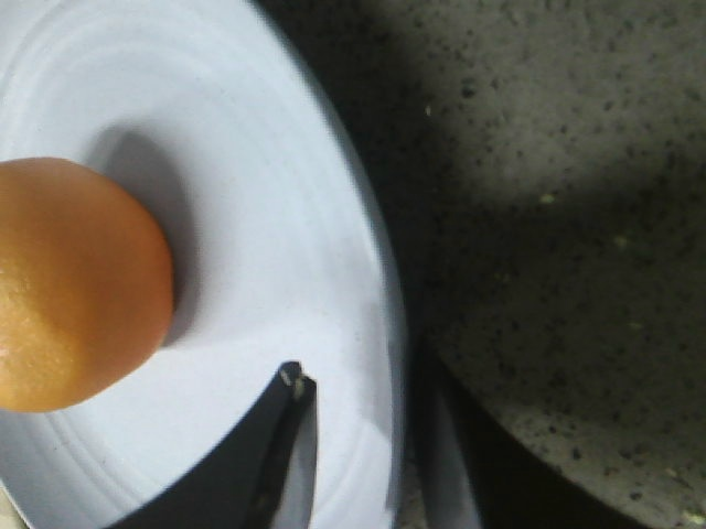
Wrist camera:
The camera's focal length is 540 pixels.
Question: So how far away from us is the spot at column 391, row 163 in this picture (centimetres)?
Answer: 14 cm

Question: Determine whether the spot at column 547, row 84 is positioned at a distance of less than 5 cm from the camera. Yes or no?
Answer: no

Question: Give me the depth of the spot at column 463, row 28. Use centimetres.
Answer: 12 cm

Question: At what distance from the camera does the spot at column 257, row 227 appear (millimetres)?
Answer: 156 mm

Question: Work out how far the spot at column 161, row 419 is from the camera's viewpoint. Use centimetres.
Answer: 20 cm

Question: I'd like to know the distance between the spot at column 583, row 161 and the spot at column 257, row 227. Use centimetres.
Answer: 9 cm

